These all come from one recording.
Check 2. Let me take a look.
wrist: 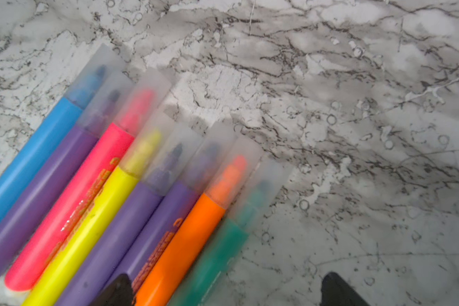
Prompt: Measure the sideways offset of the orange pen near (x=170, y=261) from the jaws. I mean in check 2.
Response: 31 millimetres to the left, roughly.

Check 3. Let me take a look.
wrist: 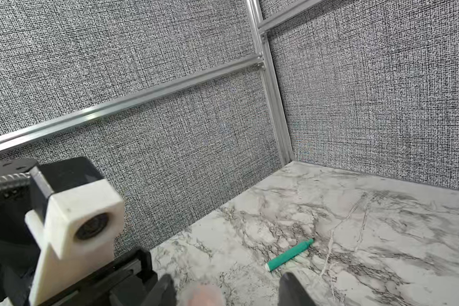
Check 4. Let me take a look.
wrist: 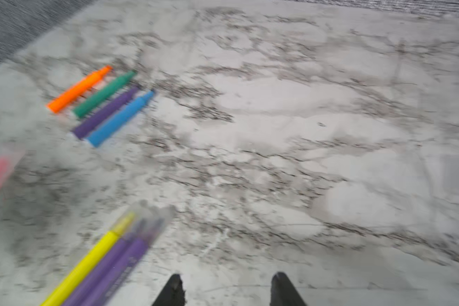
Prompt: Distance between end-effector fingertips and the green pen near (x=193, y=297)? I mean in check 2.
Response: 33 millimetres from the fingertips.

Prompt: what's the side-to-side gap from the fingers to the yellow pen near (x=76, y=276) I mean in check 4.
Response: 142 millimetres to the left, roughly.

